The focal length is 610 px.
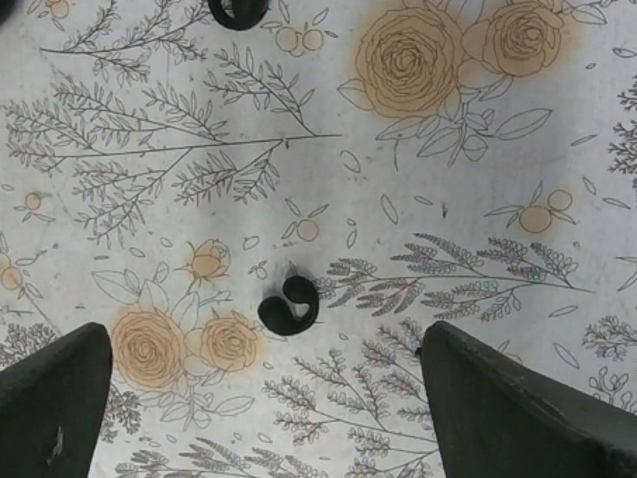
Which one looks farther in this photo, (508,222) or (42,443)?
(508,222)

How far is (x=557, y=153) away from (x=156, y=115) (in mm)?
162

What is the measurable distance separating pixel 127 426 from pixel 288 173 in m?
0.15

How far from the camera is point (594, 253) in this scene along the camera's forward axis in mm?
240

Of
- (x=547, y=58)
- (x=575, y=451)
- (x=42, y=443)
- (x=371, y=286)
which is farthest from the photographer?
(x=371, y=286)

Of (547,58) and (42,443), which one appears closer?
(42,443)

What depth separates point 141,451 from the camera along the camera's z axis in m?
0.29

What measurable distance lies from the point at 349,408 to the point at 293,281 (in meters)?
0.06

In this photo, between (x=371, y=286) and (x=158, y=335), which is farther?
(x=158, y=335)

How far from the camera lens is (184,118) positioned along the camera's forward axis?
0.26 m

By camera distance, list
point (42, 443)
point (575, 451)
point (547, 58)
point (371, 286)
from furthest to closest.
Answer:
point (371, 286) → point (547, 58) → point (42, 443) → point (575, 451)

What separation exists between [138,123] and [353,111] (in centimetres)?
9.4

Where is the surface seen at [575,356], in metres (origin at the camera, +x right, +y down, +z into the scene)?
(0.102, 0.047, 0.249)

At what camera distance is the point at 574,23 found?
22.6 cm

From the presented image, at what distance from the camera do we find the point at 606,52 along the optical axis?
227mm

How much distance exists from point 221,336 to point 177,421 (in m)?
0.05

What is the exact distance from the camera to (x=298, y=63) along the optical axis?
9.66 inches

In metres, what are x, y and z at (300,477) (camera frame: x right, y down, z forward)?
(-0.009, 0.112, 0.281)

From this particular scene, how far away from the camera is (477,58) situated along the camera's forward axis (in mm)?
234

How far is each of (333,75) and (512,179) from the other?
8.0cm

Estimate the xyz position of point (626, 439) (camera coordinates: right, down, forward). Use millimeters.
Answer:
(39, 25, 79)

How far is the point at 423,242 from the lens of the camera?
0.25 m

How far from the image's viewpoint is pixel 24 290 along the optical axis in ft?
0.94
